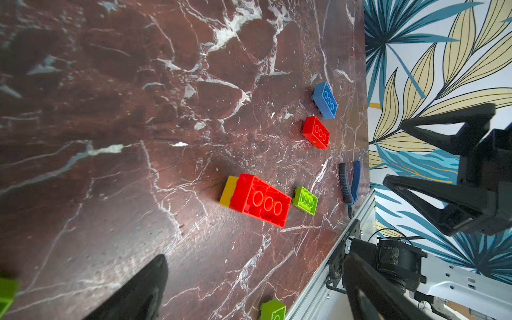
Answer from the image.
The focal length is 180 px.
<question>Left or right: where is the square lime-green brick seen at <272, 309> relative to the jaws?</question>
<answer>Right.</answer>
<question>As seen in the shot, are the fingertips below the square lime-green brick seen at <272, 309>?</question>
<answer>No.</answer>
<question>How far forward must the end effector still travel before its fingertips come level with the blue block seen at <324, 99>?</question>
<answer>Around 27.7 cm.</answer>
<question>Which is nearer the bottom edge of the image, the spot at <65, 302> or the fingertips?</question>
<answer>The spot at <65, 302>.</answer>
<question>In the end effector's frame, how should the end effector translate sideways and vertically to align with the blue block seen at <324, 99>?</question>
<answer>12.5 cm right, 3.2 cm up.</answer>
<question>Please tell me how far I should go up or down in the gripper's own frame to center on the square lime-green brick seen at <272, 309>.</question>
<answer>19.6 cm down.</answer>
